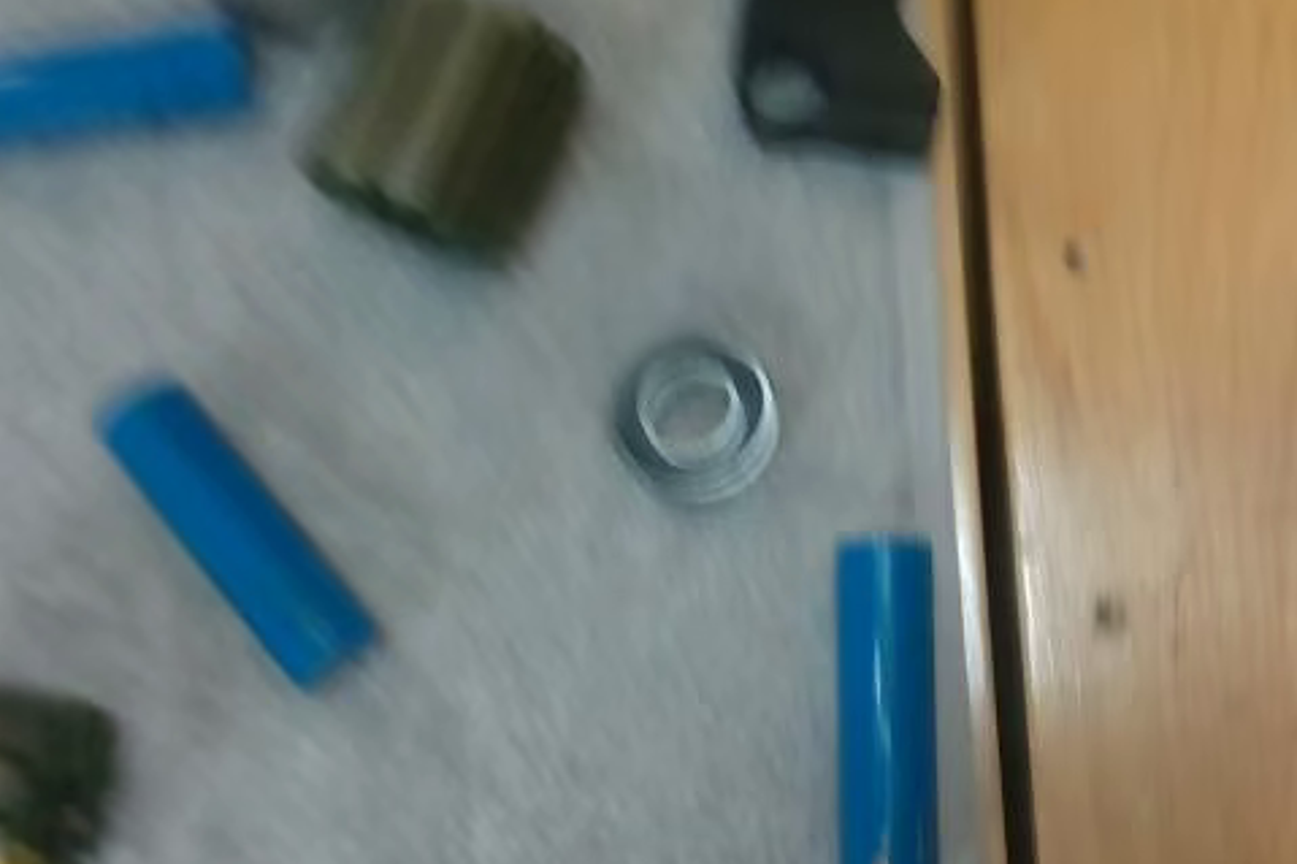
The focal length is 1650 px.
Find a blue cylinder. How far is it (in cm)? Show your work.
Position in the image: (185, 467)
Endpoints: (127, 393), (343, 664)
Size in the image = √((343 - 127)² + (664 - 393)²) = 347 px
Actual size ≈ 6.2 cm
Distance from the camera = focal length × actual size / size in the image = 1650 × 6.2 / 347 = 29.5 cm
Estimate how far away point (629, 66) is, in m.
0.307
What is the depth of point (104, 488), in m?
0.304
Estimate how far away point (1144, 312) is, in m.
0.298
